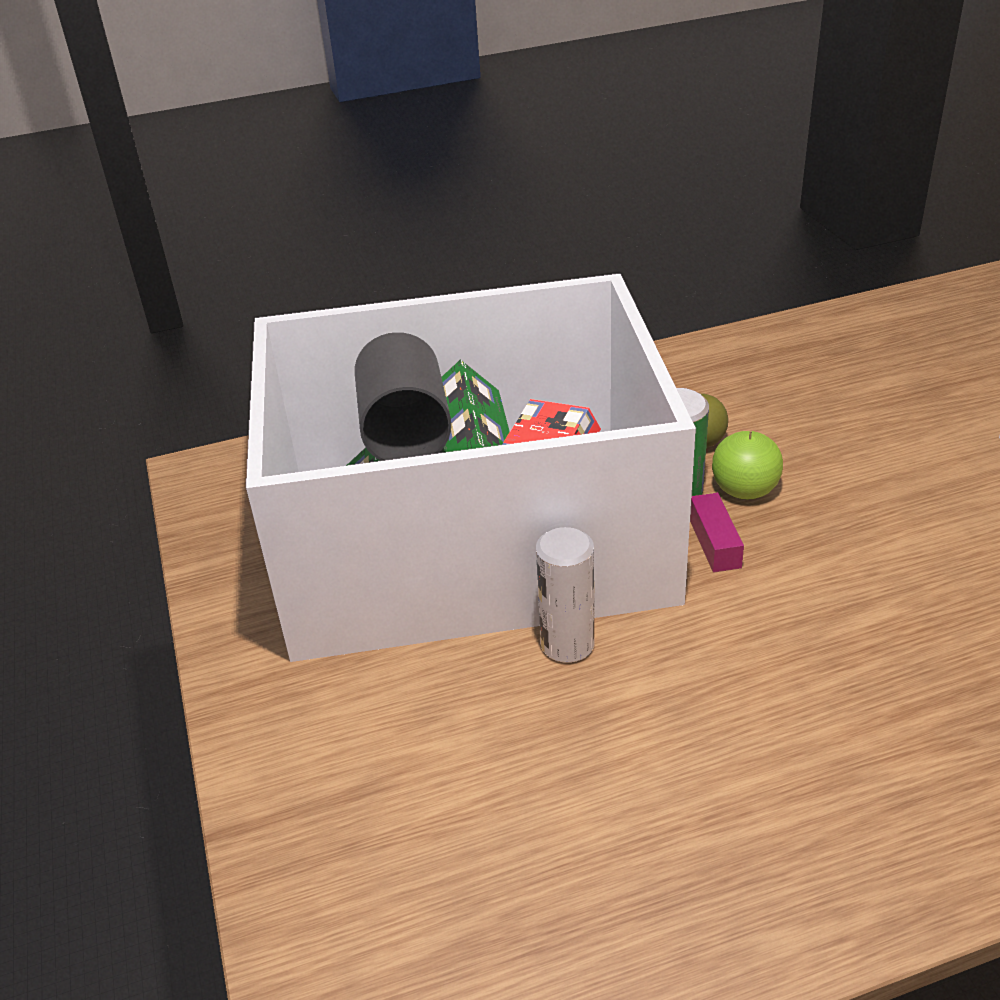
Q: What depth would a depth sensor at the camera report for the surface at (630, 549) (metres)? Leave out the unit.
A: 1.092
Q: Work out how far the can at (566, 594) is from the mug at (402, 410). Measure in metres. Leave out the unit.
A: 0.266
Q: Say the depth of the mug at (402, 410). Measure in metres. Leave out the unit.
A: 1.153
